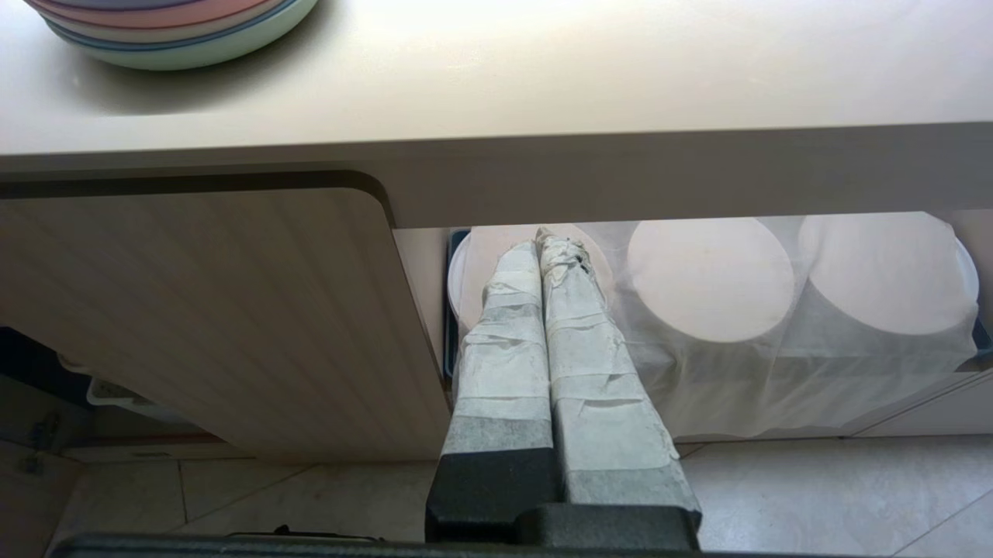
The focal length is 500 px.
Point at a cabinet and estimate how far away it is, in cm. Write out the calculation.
Pixel: (209, 310)
Edges: (12, 327), (419, 315)
Apparent size = sqrt((419 - 12)^2 + (327 - 315)^2) = 407 px
True size ≈ 40.9 cm
Depth = focal length * true size / apparent size = 500 * 40.9 / 407 = 50.2 cm
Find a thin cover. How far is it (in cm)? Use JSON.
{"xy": [783, 310], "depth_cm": 69.7}
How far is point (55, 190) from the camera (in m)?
0.33
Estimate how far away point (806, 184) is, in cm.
36.5
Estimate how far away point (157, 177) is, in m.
0.33
